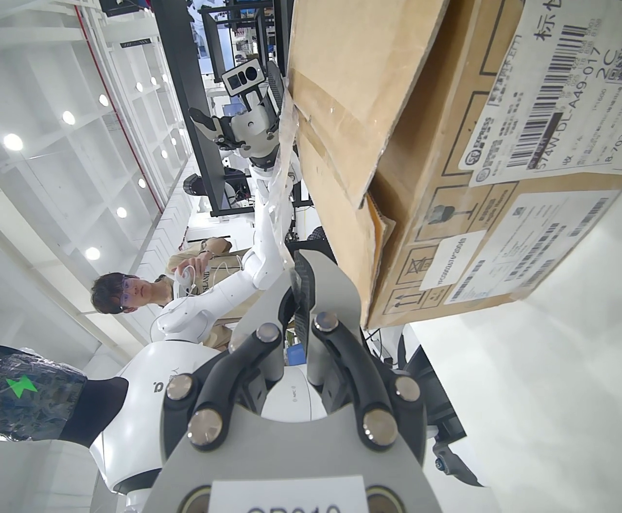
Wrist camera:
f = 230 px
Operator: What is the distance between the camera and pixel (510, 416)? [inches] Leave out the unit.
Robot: 9.5
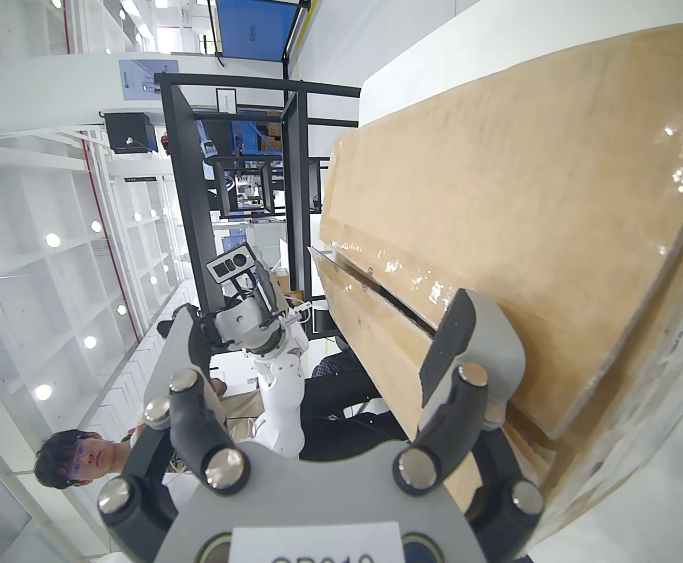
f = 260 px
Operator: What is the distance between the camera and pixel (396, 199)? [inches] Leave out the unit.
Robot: 6.9
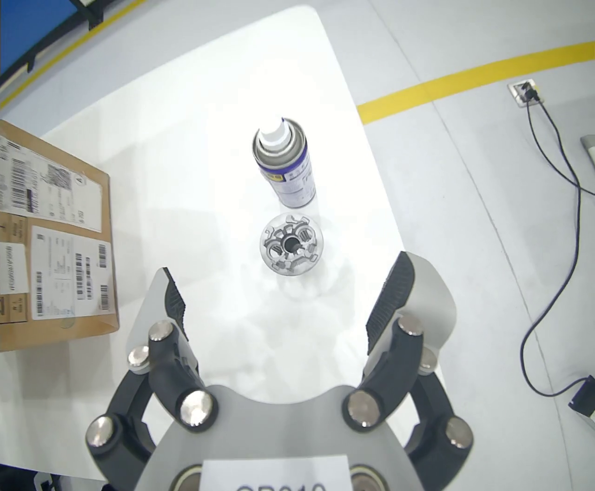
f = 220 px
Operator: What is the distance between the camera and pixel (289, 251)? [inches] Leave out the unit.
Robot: 8.0
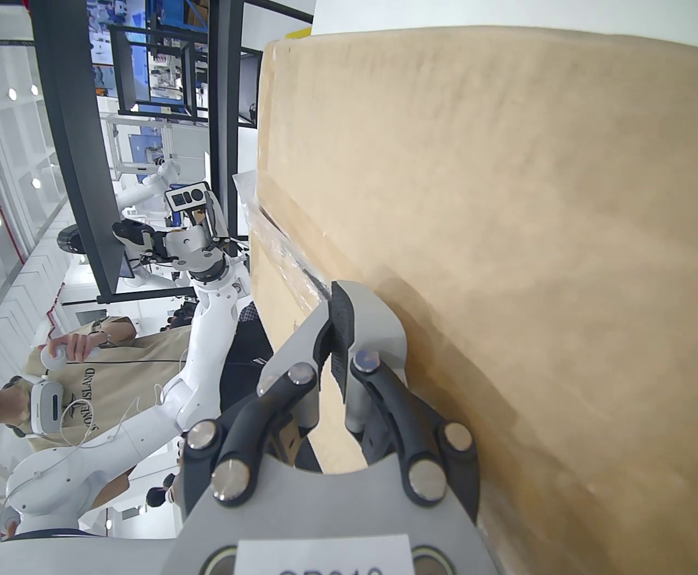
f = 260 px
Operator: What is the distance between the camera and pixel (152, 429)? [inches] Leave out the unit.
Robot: 20.5
